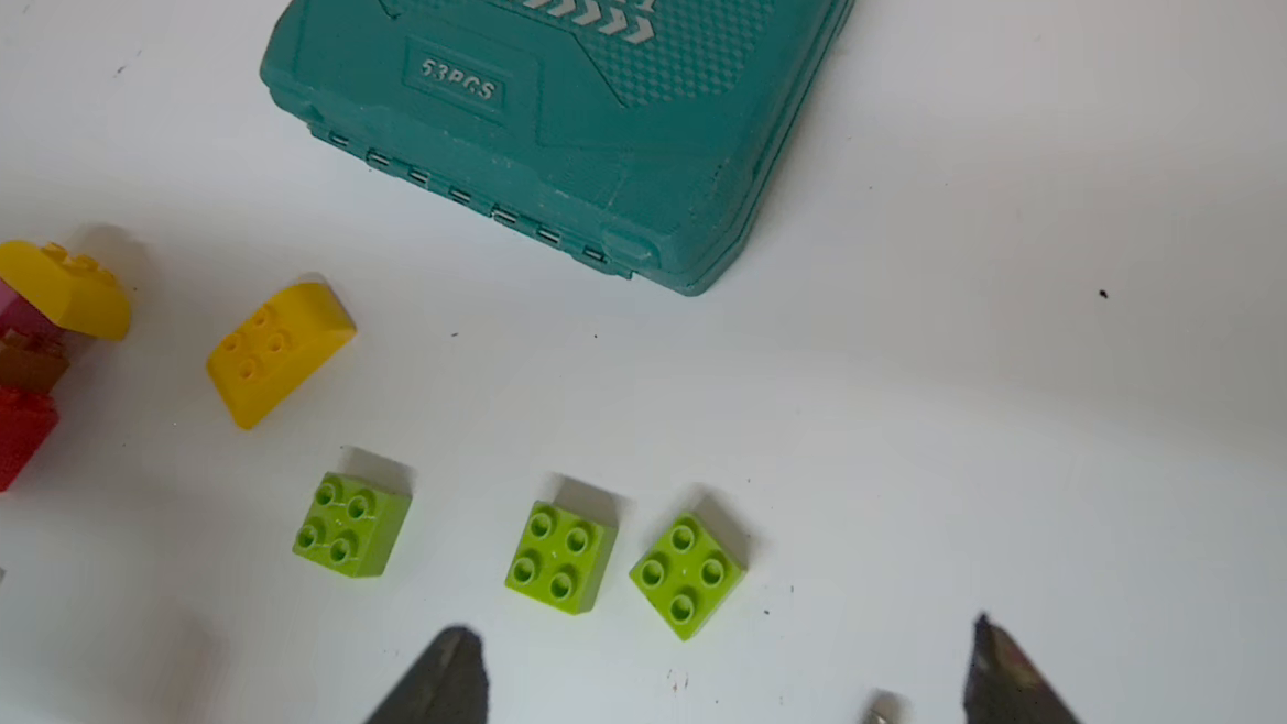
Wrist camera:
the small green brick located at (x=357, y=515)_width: 1.5 in
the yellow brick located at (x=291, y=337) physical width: 1.4 in
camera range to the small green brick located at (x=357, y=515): 12.1 in
